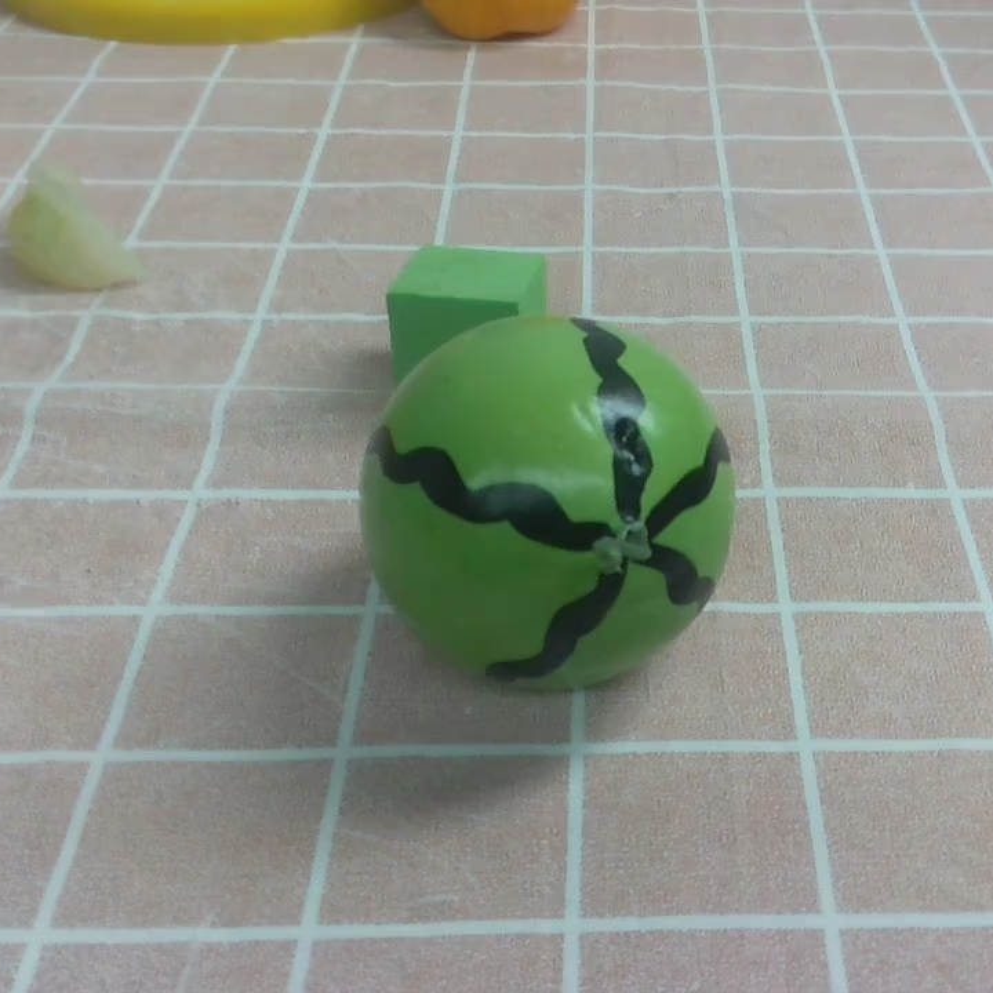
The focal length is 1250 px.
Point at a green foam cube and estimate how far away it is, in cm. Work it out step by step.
Position in the image: (462, 298)
Edges: (387, 325), (537, 255)
Apparent size = √((537 − 387)² + (325 − 255)²) = 166 px
Physical size ≈ 4.5 cm
Depth = focal length × physical size / apparent size = 1250 × 4.5 / 166 = 33.9 cm
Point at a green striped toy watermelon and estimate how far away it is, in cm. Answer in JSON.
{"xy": [548, 502], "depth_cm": 22.6}
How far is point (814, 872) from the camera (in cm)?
24.5
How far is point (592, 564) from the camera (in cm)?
23.1
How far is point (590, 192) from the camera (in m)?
0.437
